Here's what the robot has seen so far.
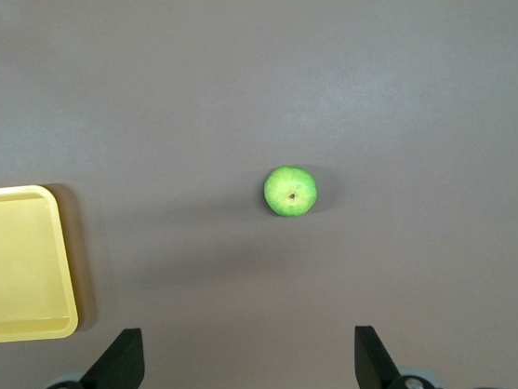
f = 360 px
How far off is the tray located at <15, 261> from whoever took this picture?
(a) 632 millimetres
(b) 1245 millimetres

a

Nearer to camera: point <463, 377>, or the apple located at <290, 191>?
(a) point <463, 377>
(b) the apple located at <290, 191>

b

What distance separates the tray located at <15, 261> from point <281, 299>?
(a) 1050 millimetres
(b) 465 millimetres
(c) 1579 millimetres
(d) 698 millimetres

b

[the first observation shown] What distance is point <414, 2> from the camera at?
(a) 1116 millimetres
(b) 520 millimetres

b

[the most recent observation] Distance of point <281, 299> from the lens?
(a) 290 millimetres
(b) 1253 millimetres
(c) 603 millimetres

c

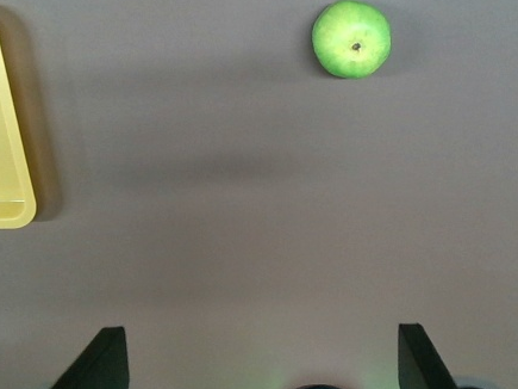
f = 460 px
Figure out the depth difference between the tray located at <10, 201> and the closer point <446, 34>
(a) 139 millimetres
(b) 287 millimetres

a

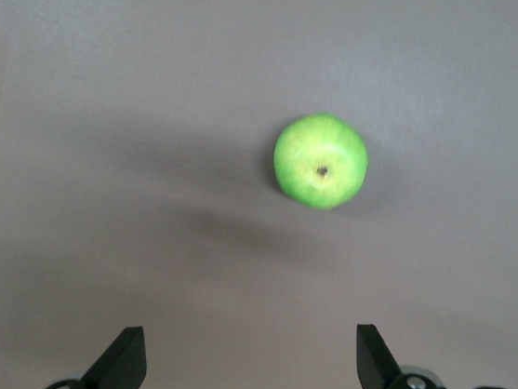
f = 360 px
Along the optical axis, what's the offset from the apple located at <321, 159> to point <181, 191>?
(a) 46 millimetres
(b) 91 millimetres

b

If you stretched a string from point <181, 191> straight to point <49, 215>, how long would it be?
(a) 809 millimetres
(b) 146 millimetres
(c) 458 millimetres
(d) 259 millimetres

b

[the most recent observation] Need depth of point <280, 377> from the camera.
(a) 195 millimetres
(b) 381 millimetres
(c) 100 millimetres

b

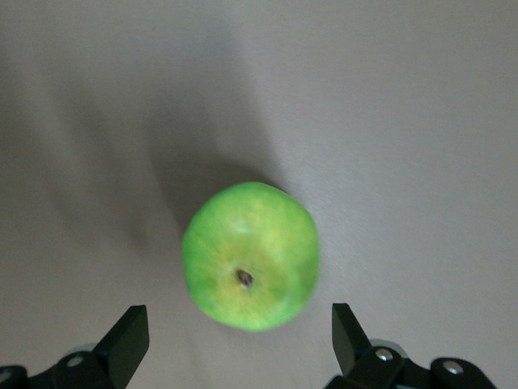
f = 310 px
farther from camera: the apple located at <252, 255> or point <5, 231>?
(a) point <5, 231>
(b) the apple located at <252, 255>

a

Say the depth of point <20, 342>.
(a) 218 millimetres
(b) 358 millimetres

a

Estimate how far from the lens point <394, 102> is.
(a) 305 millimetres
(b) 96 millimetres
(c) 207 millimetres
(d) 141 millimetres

c

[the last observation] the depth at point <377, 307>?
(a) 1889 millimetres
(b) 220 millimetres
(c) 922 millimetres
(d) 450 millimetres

b

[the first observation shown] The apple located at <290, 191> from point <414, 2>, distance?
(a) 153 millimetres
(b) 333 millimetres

b

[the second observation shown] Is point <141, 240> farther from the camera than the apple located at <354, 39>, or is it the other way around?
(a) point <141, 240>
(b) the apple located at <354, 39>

a

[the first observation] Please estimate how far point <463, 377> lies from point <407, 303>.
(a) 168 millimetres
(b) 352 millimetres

a

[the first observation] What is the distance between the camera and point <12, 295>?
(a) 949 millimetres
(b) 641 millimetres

b

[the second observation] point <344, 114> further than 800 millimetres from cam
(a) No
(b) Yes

a

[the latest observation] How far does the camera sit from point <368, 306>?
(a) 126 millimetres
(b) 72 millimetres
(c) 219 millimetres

c

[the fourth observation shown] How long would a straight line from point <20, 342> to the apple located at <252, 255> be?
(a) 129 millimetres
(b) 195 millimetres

b

